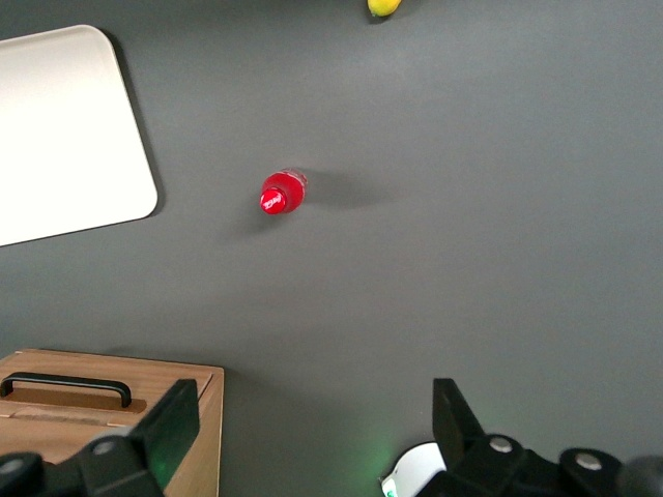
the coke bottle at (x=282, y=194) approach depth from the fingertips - 0.282 m
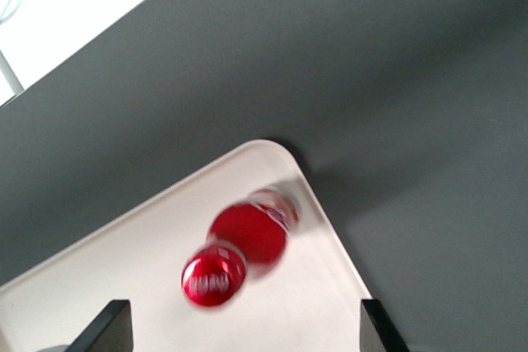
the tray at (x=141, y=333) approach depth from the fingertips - 0.206 m
